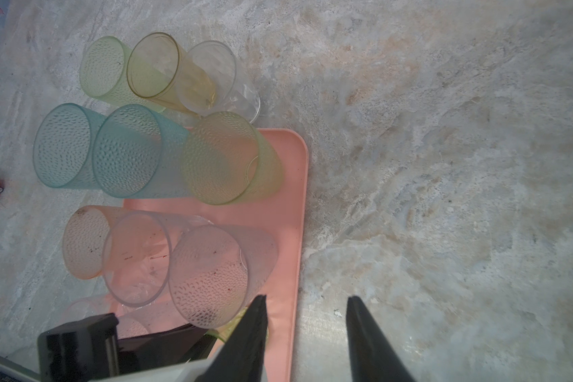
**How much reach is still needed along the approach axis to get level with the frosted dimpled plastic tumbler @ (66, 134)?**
approx. 16.0 centimetres

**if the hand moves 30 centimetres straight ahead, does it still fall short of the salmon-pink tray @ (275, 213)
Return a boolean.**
false

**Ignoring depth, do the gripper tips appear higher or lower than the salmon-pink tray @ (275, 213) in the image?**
lower

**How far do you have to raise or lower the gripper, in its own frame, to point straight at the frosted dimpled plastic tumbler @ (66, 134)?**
2.3 centimetres up

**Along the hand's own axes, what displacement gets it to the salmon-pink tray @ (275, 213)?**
3.7 centimetres left, 7.6 centimetres down, 17.3 centimetres forward

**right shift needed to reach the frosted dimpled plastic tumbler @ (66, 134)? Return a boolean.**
false

